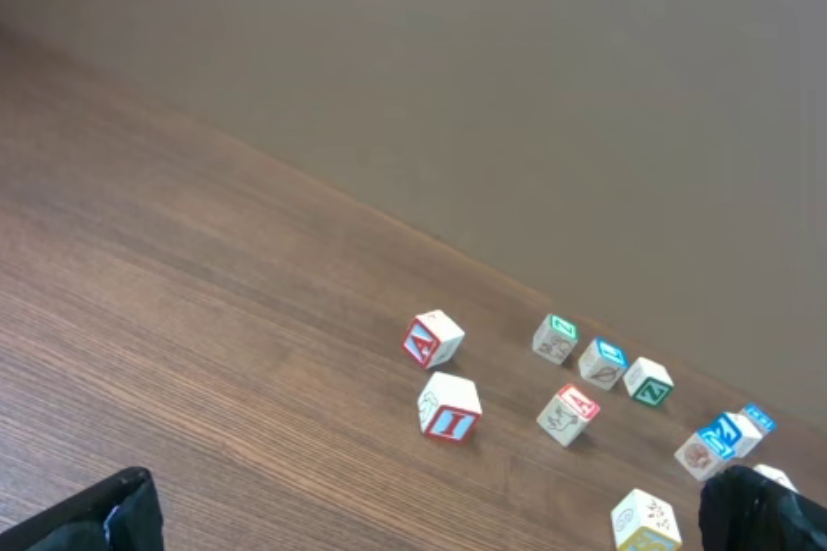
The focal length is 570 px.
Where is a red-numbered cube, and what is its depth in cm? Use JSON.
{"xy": [433, 337], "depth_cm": 41.3}
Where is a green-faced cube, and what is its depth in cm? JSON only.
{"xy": [648, 382], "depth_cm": 52.5}
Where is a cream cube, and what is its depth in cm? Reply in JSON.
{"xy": [644, 528], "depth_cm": 34.5}
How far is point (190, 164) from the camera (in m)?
0.516
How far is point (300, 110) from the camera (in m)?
0.589
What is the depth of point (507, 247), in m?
0.626
